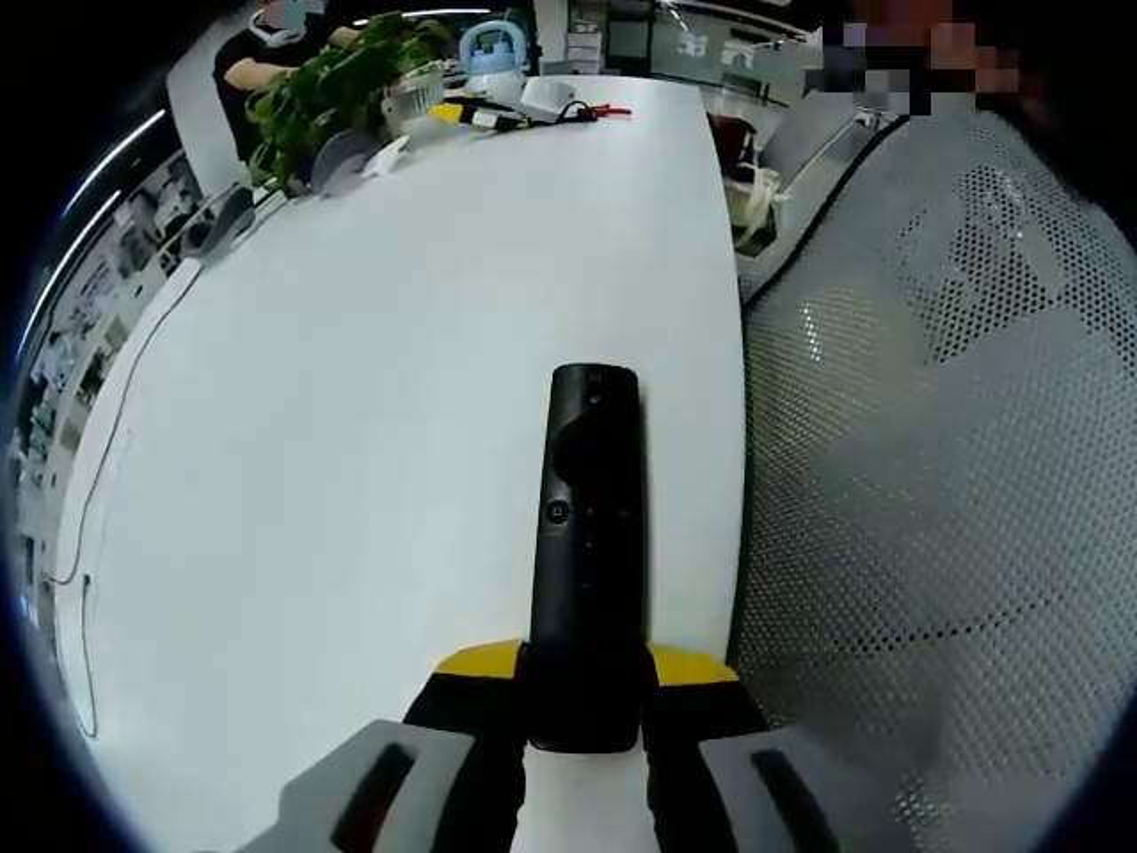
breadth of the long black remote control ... 1.4 inches
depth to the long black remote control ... 3.9 inches
